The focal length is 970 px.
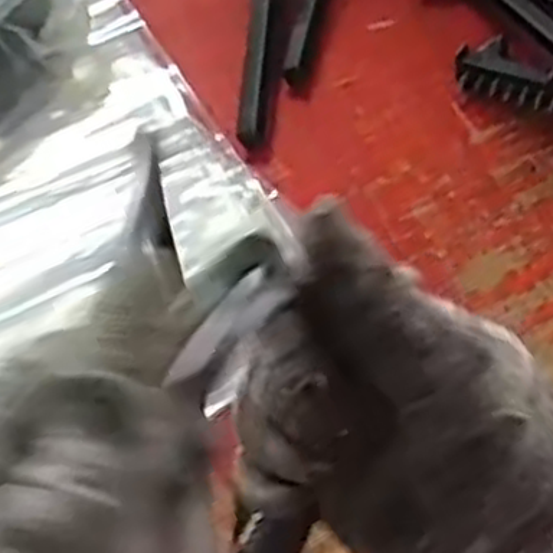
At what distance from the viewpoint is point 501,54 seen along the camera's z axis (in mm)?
605

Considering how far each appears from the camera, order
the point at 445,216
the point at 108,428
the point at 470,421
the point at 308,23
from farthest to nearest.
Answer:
the point at 308,23 > the point at 445,216 > the point at 470,421 > the point at 108,428

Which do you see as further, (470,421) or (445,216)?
(445,216)

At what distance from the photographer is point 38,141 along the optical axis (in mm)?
621

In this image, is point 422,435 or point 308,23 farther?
point 308,23

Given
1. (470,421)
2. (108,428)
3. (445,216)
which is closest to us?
(108,428)

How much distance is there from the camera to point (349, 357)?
248 mm

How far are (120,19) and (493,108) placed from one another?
0.840 feet

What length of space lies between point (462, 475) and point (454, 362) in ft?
0.10

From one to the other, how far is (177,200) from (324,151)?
0.09m

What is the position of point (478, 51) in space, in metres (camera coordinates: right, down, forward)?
(0.127, -0.142, 0.598)

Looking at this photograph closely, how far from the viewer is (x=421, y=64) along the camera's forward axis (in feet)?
2.05

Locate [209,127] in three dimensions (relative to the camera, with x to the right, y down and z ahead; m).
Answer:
(-0.041, -0.092, 0.601)

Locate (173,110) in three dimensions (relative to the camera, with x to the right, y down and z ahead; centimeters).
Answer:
(-6.4, -10.5, 61.5)

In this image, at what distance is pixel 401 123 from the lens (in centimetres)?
59.7

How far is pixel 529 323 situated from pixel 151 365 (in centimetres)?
37.6

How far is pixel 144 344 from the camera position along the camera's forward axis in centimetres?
18.7

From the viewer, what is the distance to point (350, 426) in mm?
259

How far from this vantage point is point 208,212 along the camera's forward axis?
1.865 ft

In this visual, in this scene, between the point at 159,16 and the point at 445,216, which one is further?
the point at 159,16

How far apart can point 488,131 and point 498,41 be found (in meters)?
0.06

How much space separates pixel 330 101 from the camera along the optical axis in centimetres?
60.7
